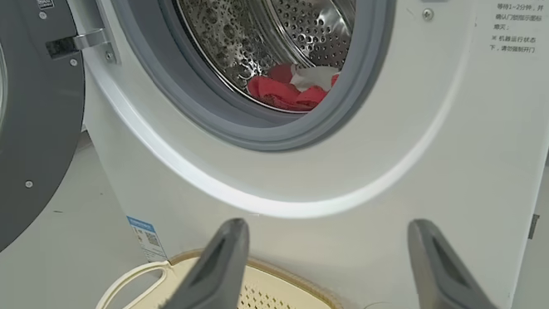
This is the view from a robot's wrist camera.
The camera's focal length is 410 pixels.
Work out which of the hinge at (91, 7) and the washing machine at (445, 145) is closer to the camera.
the washing machine
Work out which of the surface at (401, 143) and the surface at (306, 98) is closer to the camera.
the surface at (401, 143)
Work out which of the surface at (178, 2) and the surface at (305, 241) is closer to the camera.
the surface at (305, 241)
Work out which of the surface at (341, 179) and the surface at (92, 31) is closer to the camera.
the surface at (341, 179)
At what distance from the camera does the surface at (78, 22) appear?
52.1 cm
